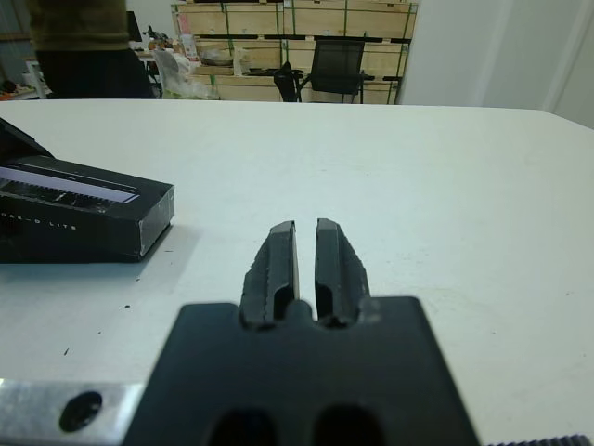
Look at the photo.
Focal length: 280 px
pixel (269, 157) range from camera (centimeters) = 34
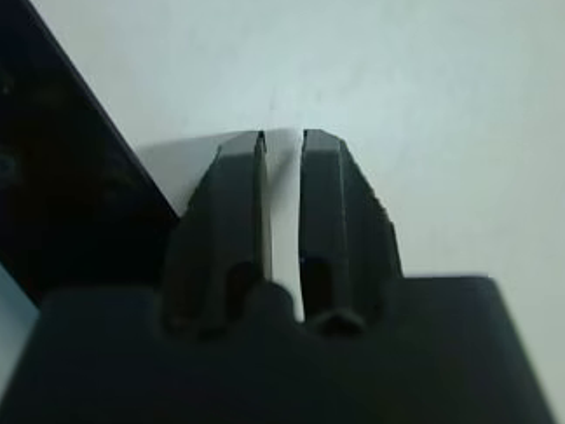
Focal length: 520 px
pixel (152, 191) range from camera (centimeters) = 10
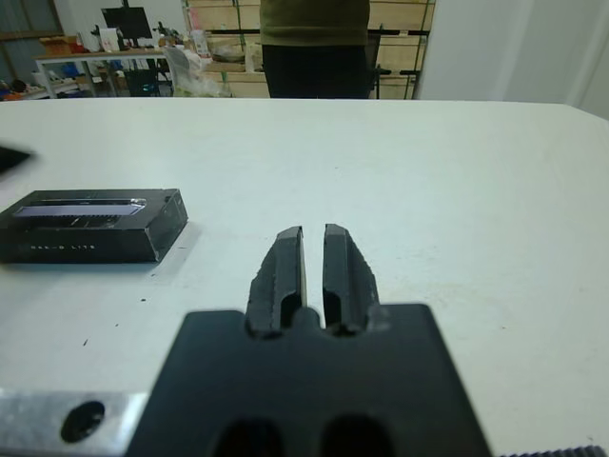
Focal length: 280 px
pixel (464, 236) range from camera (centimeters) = 20
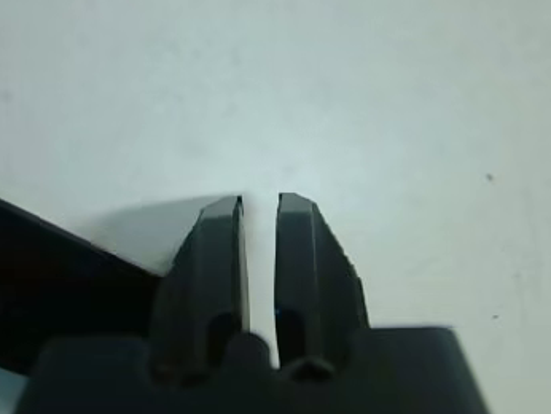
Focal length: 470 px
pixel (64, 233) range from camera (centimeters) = 10
